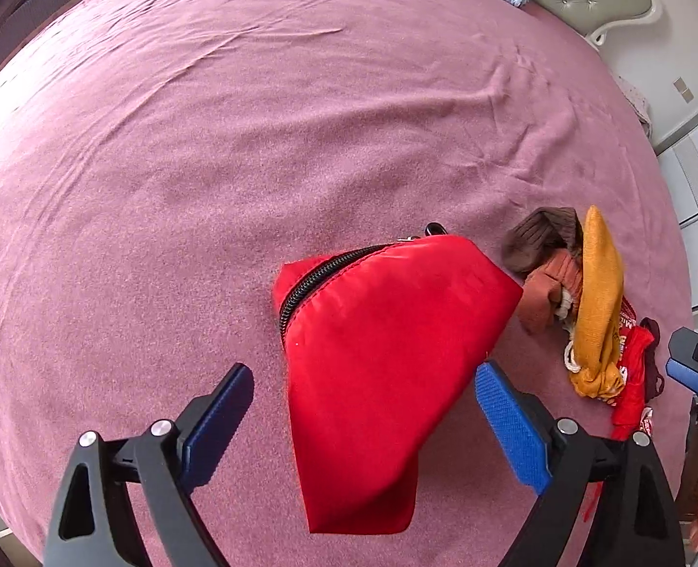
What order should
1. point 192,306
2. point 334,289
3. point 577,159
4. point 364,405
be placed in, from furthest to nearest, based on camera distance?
point 577,159, point 192,306, point 334,289, point 364,405

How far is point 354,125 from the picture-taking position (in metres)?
0.211

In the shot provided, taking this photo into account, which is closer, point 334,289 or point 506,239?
point 334,289

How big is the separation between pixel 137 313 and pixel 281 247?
9.7 cm

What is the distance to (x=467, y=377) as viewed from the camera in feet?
0.362

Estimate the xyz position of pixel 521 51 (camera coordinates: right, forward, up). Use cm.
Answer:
(33.0, 37.9, 45.9)

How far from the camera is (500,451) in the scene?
16.0cm

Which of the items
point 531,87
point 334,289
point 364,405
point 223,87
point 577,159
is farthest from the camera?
point 531,87

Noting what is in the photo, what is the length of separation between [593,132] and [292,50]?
0.485 metres

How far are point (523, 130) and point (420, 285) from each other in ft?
0.930

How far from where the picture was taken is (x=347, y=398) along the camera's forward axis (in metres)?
0.105

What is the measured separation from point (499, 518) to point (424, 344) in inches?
6.54

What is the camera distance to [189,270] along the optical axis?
156 millimetres

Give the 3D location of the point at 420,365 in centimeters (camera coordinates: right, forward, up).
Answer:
(2.7, 11.1, -3.2)

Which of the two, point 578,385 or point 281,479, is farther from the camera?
point 578,385

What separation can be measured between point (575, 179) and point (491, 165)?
0.146 metres

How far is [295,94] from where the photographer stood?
0.213 metres

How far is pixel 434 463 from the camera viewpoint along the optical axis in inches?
5.97

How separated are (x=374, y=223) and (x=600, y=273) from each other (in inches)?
6.25

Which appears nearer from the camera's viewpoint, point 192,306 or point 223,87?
point 192,306

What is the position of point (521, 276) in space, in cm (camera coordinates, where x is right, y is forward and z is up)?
(13.2, 20.2, 0.6)

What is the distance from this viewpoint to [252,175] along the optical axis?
0.181 metres

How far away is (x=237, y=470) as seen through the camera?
0.131m
